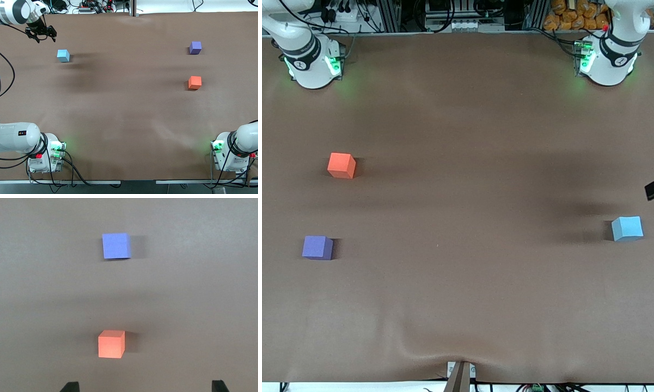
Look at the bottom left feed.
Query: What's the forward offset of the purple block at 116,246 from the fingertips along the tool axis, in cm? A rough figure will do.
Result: 41
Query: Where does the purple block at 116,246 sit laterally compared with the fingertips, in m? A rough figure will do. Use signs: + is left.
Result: 0.10
